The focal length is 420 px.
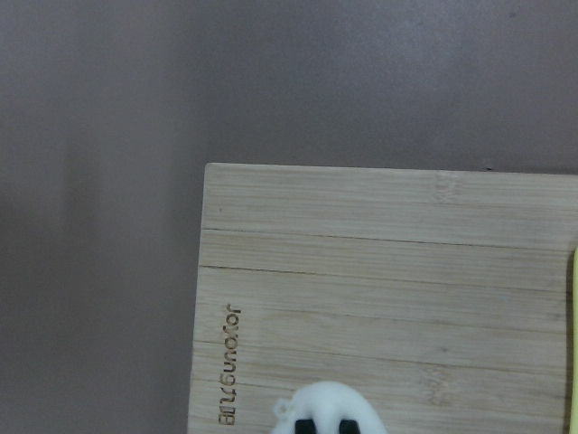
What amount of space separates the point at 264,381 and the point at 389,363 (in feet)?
0.25

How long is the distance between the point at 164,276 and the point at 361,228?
0.13 metres

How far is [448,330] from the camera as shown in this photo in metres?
0.24

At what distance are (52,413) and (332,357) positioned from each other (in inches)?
7.63

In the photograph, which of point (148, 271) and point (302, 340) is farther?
point (148, 271)

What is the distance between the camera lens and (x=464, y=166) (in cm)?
25.4

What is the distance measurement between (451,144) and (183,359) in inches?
8.51

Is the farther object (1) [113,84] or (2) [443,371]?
(1) [113,84]

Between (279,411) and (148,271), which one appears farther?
(148,271)

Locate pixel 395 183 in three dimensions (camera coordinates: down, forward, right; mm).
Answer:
(-20, 253, 63)

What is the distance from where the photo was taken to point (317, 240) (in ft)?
0.84

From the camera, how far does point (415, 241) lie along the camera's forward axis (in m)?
0.25

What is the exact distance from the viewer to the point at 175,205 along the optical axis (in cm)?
27.4

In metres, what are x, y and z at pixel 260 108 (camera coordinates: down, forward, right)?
(-0.070, 0.270, -0.019)

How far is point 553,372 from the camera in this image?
0.23m

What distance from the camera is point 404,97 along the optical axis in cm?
26.1

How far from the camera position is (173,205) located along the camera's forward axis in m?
0.27

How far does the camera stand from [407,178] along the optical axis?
0.25m

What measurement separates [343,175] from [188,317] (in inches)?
5.30

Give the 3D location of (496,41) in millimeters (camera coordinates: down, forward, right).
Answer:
(-107, 255, 126)

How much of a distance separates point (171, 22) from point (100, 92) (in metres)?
0.07
